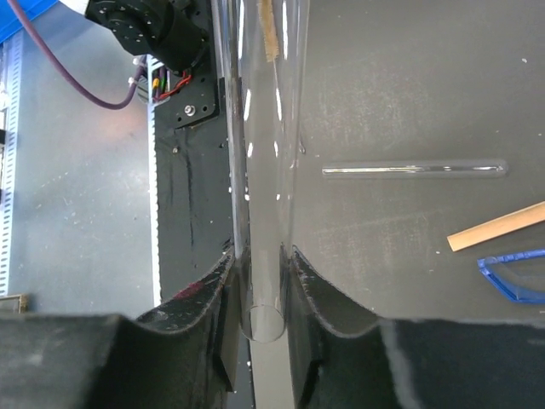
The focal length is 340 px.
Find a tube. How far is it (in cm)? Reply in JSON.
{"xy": [461, 168], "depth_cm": 27.5}
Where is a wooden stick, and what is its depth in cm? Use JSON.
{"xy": [532, 215], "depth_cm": 23.8}
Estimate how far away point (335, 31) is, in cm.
34.8
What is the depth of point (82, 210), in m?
0.496
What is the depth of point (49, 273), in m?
0.510
